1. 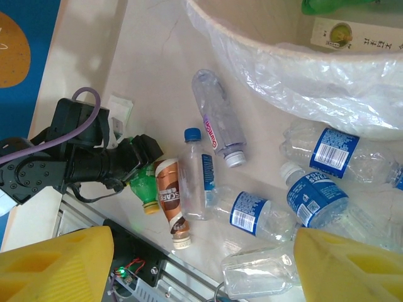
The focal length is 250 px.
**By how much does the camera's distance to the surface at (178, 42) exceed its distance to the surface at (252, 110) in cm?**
11.5 cm

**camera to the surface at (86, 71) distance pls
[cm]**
69.2 cm

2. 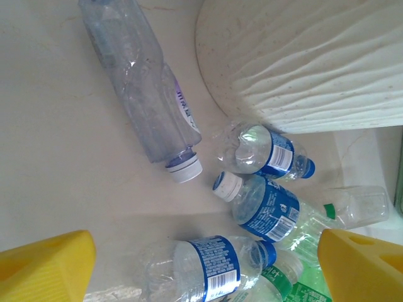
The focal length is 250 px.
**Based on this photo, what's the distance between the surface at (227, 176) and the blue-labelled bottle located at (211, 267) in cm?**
9.4 cm

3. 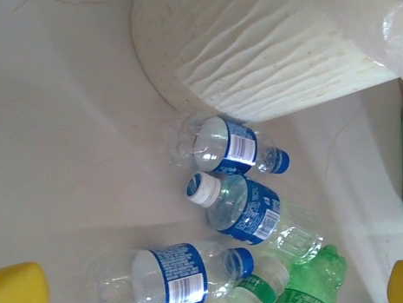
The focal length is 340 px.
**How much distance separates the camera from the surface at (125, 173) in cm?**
32.9 cm

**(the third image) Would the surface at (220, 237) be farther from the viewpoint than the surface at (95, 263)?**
yep

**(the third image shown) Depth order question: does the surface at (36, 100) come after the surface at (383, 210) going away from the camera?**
nope

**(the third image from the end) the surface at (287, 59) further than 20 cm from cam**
nope

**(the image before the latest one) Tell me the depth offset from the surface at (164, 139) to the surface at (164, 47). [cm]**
5.8 cm

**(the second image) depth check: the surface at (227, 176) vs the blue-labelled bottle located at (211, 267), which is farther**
the surface at (227, 176)

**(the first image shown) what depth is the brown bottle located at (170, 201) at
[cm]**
43.5 cm

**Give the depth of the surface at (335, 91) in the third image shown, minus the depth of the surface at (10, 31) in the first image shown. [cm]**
-25.7 cm

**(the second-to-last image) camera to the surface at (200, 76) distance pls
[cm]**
29.7 cm

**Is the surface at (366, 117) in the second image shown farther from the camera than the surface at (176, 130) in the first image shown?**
nope

